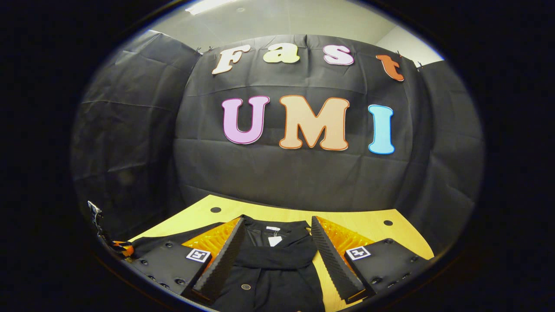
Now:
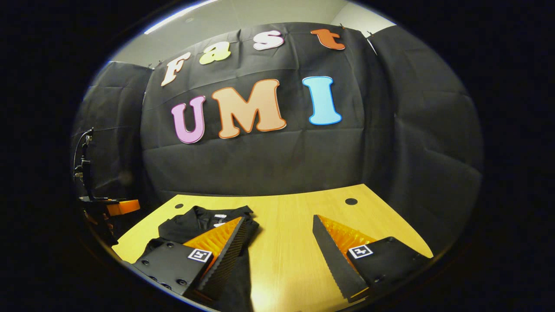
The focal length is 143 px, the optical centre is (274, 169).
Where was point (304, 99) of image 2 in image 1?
[367, 126]
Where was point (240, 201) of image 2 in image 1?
[289, 214]
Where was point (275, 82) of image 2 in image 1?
[346, 103]
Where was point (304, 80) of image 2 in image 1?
[370, 107]
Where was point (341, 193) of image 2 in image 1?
[380, 215]
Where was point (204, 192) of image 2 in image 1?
[243, 198]
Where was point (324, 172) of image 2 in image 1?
[369, 197]
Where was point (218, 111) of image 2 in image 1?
[283, 117]
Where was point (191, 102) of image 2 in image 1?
[251, 100]
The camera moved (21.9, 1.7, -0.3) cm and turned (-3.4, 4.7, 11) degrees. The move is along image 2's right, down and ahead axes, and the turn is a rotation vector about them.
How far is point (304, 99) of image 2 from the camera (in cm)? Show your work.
In image 1: (367, 126)
Lens distortion: too large to triangulate
Estimated depth ≈ 59.6 cm
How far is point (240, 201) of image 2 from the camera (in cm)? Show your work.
In image 1: (289, 214)
Lens distortion: too large to triangulate
Estimated depth ≈ 64.1 cm
